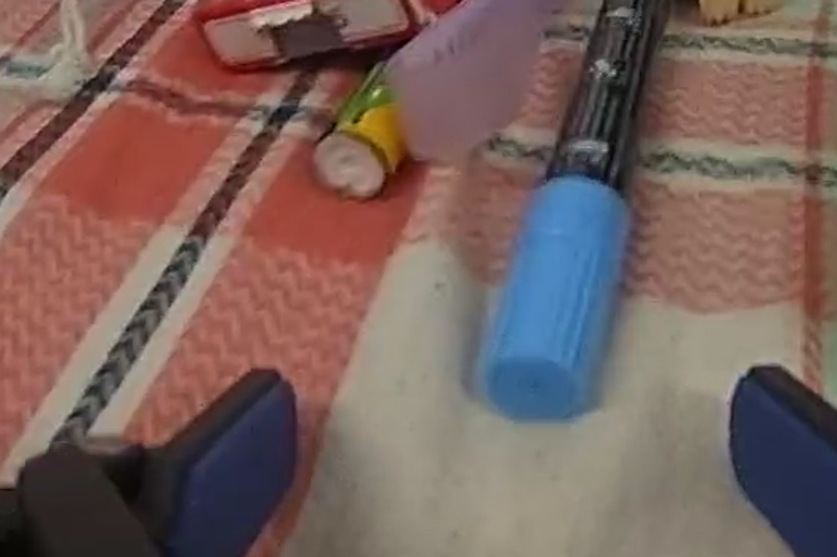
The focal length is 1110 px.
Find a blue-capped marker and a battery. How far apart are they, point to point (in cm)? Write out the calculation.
Blue-capped marker: at (544, 342), depth ≈ 15.7 cm
Battery: at (354, 162), depth ≈ 20.2 cm
Gap in the image plane ≈ 4.3 cm
Depth gap = 20.2 - 15.7 = 4.5 cm
Distance = √(gap in the image plane² + depth gap²) = √(4.3² + 4.5²) = 6.2 cm
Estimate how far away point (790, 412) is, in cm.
11.6
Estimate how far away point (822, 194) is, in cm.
20.1
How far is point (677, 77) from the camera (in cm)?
23.6
